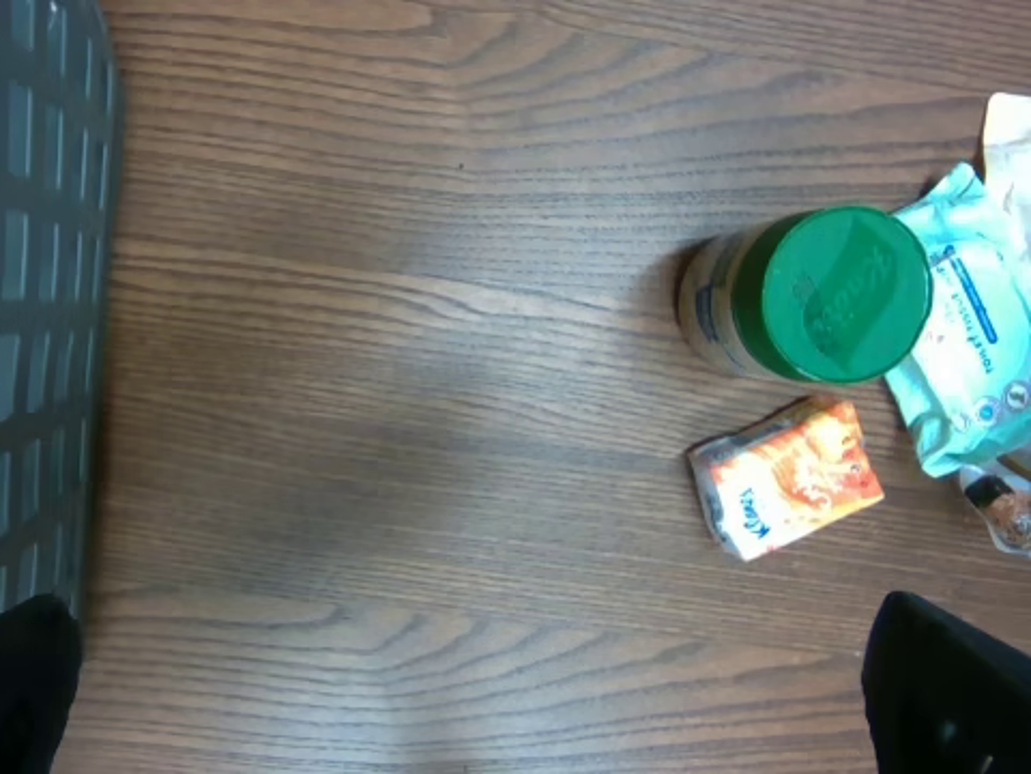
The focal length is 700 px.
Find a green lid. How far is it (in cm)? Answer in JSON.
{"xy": [830, 287], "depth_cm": 23.8}
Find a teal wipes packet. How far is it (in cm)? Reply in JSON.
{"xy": [974, 383], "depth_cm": 31.5}
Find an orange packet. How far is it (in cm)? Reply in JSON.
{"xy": [782, 474], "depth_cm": 31.6}
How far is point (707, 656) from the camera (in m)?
0.351
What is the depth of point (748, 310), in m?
0.251
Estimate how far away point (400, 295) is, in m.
0.328
